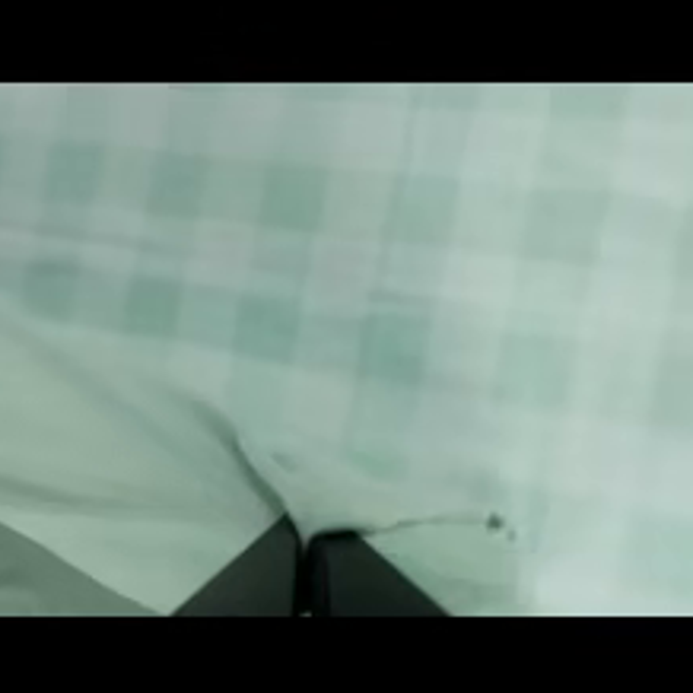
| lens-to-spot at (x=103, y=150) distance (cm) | 49.3 |
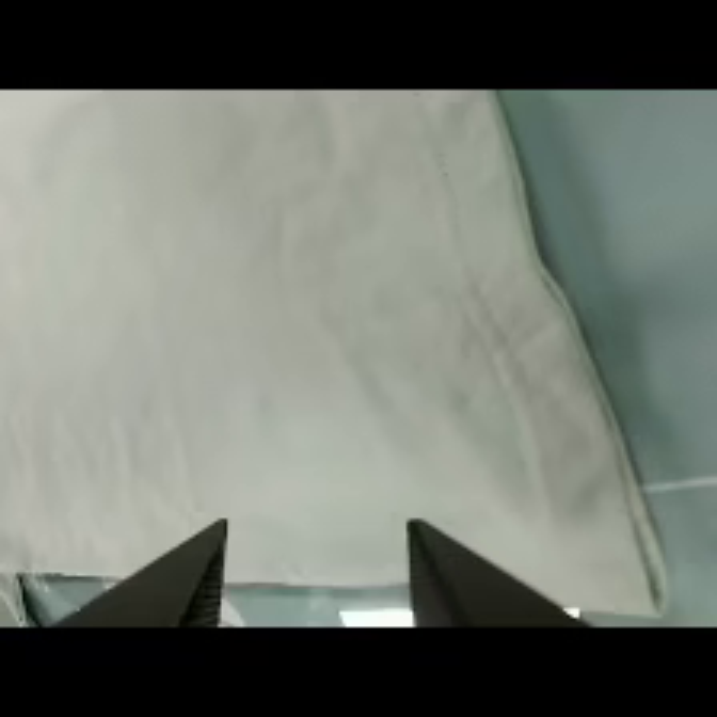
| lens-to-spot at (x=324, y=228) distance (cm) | 20.4 |
